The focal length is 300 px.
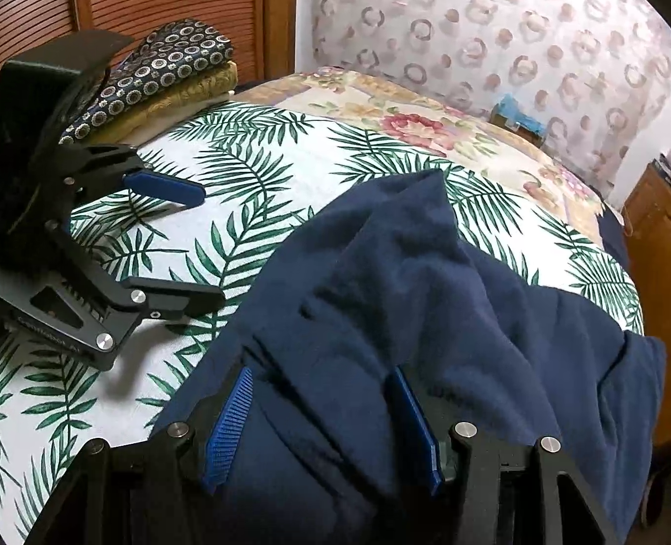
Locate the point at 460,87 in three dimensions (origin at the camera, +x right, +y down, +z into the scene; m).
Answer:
(0.725, -1.084, 1.469)

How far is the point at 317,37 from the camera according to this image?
1658mm

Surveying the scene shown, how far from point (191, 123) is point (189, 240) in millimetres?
201

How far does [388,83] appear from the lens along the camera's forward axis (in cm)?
115.3

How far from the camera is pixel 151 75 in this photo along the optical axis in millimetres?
240

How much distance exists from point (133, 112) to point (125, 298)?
24.7 cm

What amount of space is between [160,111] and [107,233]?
158mm

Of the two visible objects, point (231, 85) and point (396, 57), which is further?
point (396, 57)

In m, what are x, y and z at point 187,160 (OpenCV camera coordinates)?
(-0.144, -0.113, 0.271)

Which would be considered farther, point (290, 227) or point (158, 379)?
point (290, 227)

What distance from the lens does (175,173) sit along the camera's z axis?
0.257 m

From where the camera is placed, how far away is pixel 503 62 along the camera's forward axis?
4.012ft

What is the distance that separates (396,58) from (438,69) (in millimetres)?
260

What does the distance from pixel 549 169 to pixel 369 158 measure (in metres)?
1.043

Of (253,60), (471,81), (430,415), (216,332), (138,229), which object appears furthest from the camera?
(471,81)

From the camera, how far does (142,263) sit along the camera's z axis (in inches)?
7.58

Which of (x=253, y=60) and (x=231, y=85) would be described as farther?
(x=253, y=60)

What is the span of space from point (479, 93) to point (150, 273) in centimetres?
187.8

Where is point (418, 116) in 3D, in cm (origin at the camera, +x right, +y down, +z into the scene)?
(29.3, -55.6, 97.9)

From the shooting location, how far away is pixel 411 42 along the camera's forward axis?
4.651 ft

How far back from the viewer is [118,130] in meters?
0.244

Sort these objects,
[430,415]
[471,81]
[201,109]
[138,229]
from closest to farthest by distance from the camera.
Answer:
1. [430,415]
2. [138,229]
3. [201,109]
4. [471,81]

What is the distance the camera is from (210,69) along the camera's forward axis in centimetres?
28.3
